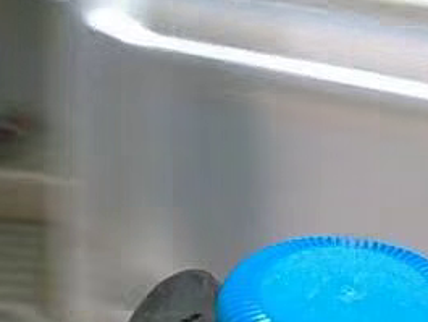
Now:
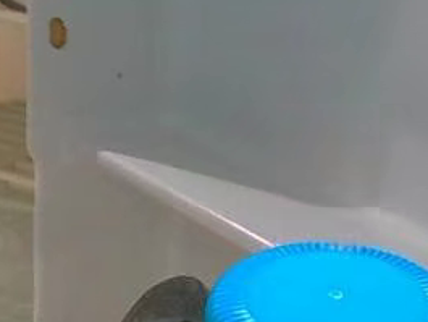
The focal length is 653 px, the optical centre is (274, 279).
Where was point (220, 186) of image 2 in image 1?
hidden
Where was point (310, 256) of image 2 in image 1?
moved
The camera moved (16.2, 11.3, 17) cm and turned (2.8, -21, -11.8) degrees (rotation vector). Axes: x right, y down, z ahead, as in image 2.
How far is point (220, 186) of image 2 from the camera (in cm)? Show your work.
In image 1: hidden, so can't triangulate
Depth ≈ 31.1 cm
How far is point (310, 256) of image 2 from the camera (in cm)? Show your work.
In image 1: it moved, so can't triangulate
Depth ≈ 8.6 cm
